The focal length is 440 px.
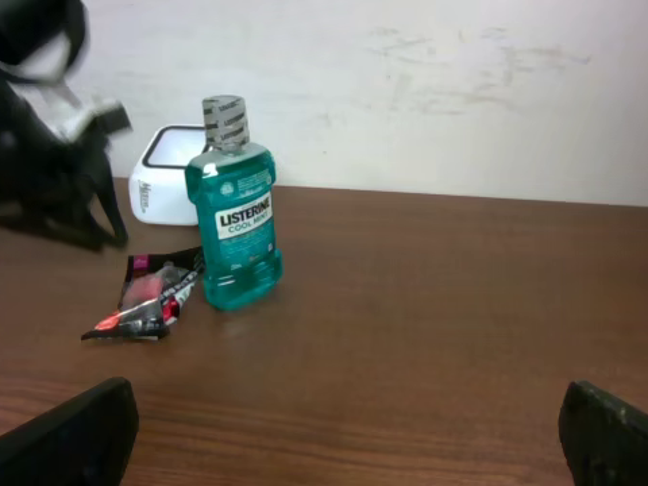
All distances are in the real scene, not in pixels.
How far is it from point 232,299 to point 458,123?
14.84 inches

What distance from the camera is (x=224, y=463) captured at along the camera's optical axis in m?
0.26

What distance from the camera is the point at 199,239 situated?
19.88 inches

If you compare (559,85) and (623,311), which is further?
(559,85)

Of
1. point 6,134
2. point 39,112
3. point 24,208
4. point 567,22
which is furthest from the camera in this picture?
point 39,112

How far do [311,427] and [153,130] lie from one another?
0.50 metres

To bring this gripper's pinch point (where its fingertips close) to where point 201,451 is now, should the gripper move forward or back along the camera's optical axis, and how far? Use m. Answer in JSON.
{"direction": "forward", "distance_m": 0.176}

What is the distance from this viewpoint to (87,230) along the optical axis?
13.75 inches

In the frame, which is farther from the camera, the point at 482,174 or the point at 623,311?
the point at 482,174

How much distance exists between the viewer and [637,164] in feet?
1.84

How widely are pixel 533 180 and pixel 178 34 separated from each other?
0.51 meters

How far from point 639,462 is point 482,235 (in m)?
0.46

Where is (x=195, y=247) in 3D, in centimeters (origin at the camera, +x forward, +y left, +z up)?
(44.7, 12.9, -0.5)

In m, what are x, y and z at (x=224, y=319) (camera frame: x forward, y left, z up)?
(0.382, 0.085, -0.066)

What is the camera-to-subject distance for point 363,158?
61.0cm

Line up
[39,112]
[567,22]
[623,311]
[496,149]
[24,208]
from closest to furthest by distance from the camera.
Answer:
[24,208], [623,311], [567,22], [496,149], [39,112]

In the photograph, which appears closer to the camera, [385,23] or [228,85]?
[385,23]

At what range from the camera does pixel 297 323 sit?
1.230 ft

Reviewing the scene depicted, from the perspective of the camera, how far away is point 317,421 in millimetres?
288

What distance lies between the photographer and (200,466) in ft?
0.86

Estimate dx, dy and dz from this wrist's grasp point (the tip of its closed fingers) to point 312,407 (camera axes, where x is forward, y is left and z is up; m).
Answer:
(0.205, 0.012, -0.077)

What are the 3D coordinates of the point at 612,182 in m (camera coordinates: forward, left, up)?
(0.578, -0.396, 0.083)

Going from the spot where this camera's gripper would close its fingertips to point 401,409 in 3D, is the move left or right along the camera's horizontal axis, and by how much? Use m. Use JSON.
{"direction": "right", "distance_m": 0.048}

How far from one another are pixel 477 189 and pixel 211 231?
40.5 centimetres

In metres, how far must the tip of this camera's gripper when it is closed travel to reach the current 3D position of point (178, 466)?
0.21

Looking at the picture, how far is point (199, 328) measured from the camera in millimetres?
371
